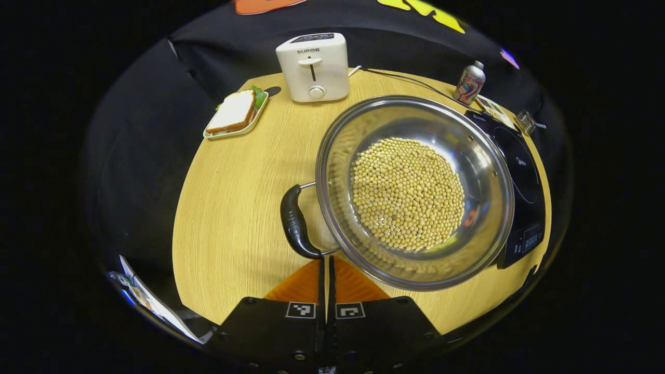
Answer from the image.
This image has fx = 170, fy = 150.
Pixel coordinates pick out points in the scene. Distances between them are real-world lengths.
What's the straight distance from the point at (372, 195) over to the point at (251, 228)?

about 157 millimeters

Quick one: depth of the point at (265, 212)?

about 198 millimeters

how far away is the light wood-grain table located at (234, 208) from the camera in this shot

about 201 millimeters

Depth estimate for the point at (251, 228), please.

about 189 millimeters

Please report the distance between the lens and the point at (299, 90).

about 238 millimeters

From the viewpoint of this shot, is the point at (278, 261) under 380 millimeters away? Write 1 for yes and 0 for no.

1

